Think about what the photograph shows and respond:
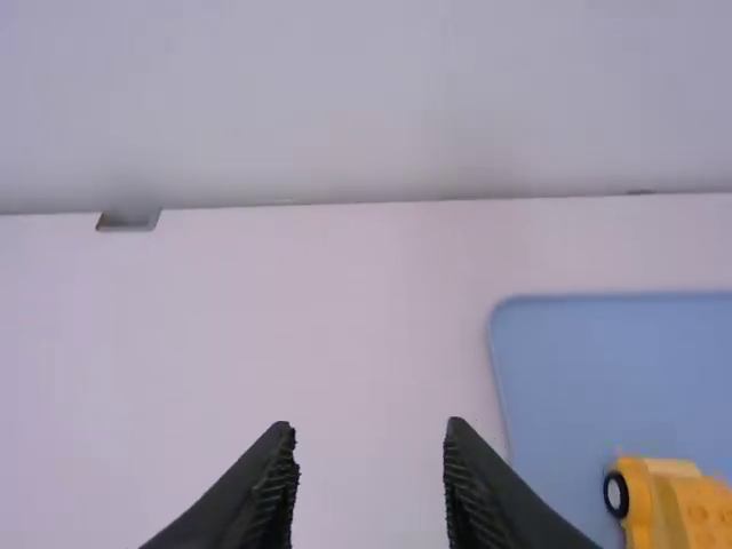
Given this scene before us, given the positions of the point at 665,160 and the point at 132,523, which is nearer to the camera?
the point at 132,523

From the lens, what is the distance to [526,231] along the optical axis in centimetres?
46.4

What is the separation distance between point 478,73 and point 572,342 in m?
0.25

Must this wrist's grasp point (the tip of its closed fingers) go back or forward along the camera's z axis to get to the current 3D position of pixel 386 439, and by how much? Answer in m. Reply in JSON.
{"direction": "forward", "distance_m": 0.240}

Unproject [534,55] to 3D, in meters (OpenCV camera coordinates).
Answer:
(0.149, -0.200, 0.397)

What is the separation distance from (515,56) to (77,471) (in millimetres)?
488

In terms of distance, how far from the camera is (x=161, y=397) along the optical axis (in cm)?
35.7

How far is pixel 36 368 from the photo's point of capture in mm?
374

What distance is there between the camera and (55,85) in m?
0.41

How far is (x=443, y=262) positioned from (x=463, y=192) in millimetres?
117

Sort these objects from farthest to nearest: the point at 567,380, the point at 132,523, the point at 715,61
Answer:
the point at 715,61 > the point at 567,380 > the point at 132,523

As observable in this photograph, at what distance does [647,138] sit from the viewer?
0.46 metres

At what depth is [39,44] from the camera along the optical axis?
1.249ft

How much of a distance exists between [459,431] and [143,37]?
42.9 cm

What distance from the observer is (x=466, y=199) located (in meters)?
0.52

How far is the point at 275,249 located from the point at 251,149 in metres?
0.11

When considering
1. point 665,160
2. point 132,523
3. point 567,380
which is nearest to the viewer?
point 132,523

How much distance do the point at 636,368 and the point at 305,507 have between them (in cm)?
28.1

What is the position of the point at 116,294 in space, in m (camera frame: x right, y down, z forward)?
(-0.237, 0.014, 0.421)

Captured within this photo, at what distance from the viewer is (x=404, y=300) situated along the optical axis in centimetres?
41.2

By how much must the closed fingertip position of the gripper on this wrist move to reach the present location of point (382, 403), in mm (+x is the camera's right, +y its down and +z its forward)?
(11, 62, 258)

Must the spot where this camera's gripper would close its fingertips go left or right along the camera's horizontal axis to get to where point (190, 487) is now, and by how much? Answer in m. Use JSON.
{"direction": "left", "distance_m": 0.126}

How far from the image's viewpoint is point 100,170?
479mm

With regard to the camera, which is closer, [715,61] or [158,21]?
[158,21]

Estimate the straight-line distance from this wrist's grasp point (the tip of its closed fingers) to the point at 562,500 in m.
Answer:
0.27

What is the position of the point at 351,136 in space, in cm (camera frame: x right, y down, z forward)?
(-1.6, -14.5, 45.5)

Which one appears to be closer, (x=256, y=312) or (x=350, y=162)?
(x=256, y=312)
